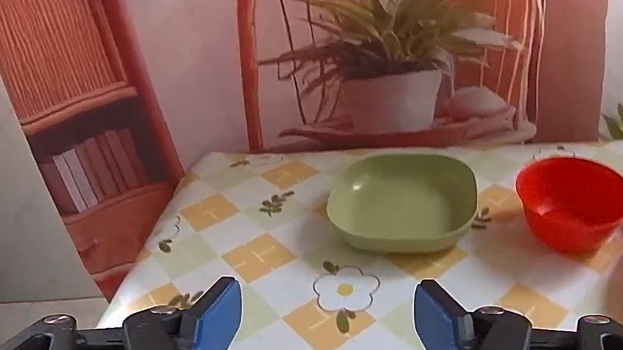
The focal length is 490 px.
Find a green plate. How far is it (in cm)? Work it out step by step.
Position in the image: (390, 201)
Edges: (328, 202), (477, 202)
Apparent size = 477 - 328 = 149 px
Real size ≈ 15.2 cm
Depth = focal length · real size / apparent size = 490 · 15.2 / 149 = 50.0 cm
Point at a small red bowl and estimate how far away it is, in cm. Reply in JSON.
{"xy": [573, 201], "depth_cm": 45.9}
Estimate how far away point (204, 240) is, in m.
0.517
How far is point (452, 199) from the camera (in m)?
0.504
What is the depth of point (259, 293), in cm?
43.8
